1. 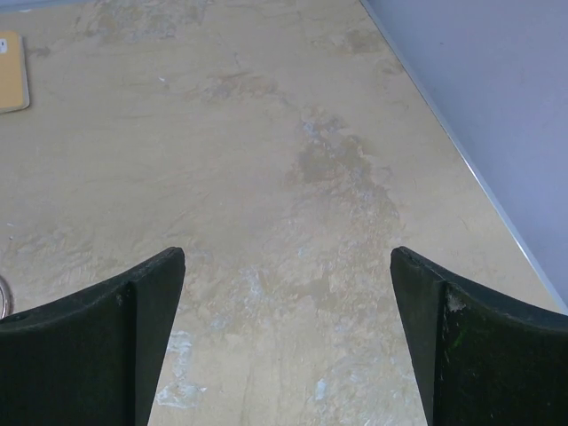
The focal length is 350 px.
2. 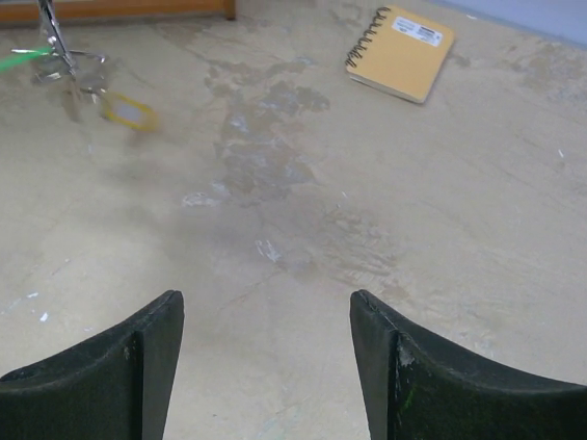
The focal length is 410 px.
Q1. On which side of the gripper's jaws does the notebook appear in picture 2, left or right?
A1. right

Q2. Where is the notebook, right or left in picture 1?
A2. left

